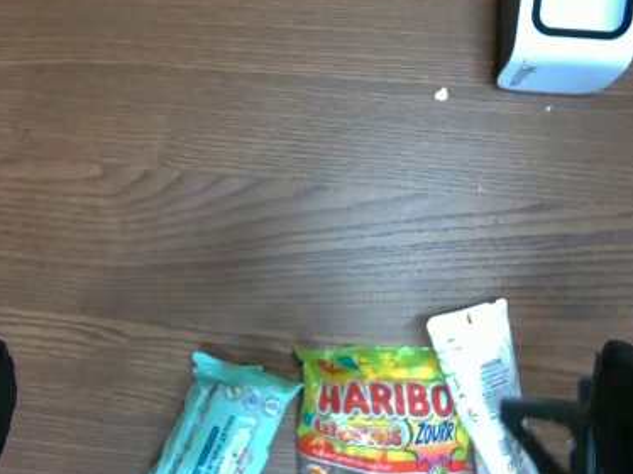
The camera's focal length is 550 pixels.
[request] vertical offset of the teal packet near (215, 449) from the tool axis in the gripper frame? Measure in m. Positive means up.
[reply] -0.272
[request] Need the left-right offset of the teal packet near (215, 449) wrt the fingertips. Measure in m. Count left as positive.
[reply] +0.056
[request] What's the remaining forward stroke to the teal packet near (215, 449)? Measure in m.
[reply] 0.193
